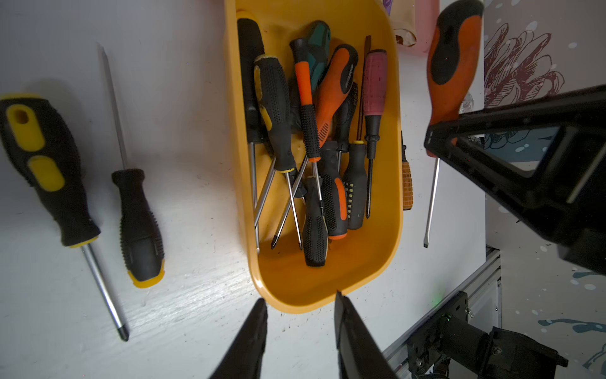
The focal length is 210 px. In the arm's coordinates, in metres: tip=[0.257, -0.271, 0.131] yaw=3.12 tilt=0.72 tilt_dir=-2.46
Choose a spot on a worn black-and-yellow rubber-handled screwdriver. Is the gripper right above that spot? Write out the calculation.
Worn black-and-yellow rubber-handled screwdriver: at (270, 78)
Where the gripper would land: (258, 267)
Offset right in the picture ≈ 0.015 m
Offset up in the picture ≈ 0.122 m
Picture right, in the arm's axes = (cos(yaw), sin(yaw)) = (cos(3.12), sin(3.12)) = (-1.000, 0.022)
Picture up, in the arm's axes = (-sin(yaw), cos(yaw)) = (-0.022, -1.000)
Move = offset right × picture right + offset up × picture up = 0.015 × (-1.000, 0.022) + 0.122 × (-0.022, -1.000) = (-0.018, -0.122) m
Goal = tip + move = (0.257, -0.271) + (-0.018, -0.122) = (0.239, -0.393) m
Length of the move = √((-0.018)² + (-0.122)²) = 0.123 m
Lined up (within 0.02 m)? 0.123 ≥ 0.02, so no
